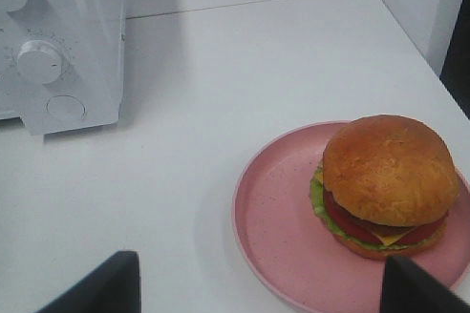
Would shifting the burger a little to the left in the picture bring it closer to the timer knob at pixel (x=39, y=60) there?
yes
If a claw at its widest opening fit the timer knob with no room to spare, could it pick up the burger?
no
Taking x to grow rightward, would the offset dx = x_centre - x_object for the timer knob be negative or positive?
positive
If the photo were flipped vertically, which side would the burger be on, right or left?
right
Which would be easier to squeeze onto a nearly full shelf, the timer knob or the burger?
the timer knob
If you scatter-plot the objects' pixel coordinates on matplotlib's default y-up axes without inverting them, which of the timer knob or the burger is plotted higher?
the burger
